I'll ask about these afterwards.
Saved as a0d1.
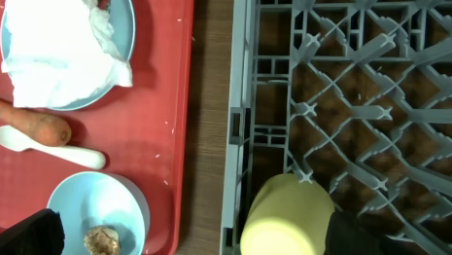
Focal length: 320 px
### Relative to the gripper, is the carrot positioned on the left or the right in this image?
left

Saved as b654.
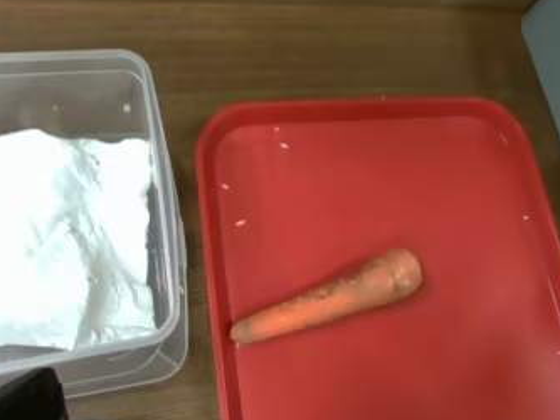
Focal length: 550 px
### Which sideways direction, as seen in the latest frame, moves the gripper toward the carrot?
right

